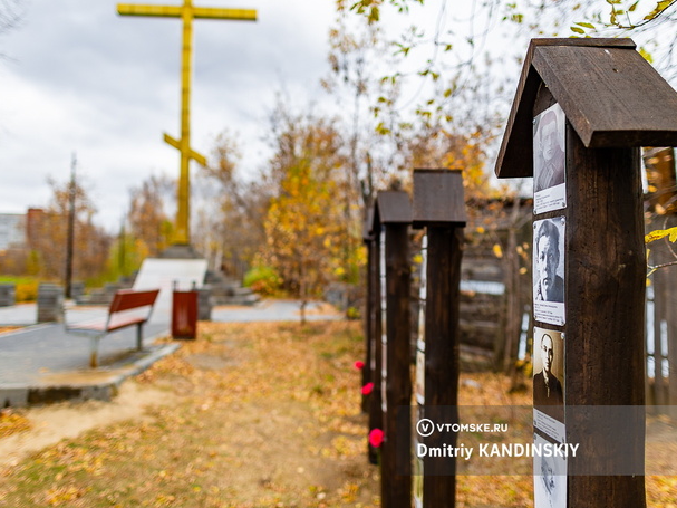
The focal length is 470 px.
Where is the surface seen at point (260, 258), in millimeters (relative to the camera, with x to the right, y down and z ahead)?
(-2456, 136, 14823)

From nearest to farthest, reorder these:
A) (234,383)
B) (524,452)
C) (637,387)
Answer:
(637,387) < (524,452) < (234,383)

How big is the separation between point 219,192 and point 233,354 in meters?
20.8

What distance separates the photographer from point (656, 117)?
43.7 inches

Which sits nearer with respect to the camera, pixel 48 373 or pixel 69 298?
pixel 48 373

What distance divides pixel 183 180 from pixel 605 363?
15.1 m

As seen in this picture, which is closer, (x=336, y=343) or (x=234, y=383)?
(x=234, y=383)

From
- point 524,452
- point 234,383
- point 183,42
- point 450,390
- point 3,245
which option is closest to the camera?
point 450,390

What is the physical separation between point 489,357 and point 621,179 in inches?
257

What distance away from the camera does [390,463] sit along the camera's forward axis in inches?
126

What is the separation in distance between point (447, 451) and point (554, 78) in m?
2.00

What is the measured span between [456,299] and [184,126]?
1389 cm

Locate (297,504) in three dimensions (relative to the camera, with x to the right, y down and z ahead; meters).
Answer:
(-0.31, 1.88, 3.54)

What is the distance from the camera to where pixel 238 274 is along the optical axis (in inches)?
1102

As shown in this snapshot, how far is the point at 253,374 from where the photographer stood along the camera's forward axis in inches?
279

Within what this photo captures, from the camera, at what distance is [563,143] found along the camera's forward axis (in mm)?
1324

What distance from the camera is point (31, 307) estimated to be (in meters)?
13.1

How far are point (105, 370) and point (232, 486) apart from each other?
290 centimetres

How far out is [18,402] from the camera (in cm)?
458

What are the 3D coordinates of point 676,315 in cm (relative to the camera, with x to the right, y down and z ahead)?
(354, 64, 486)

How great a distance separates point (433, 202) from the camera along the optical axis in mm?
2601

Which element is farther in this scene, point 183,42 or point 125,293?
point 183,42

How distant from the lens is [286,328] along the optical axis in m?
11.0
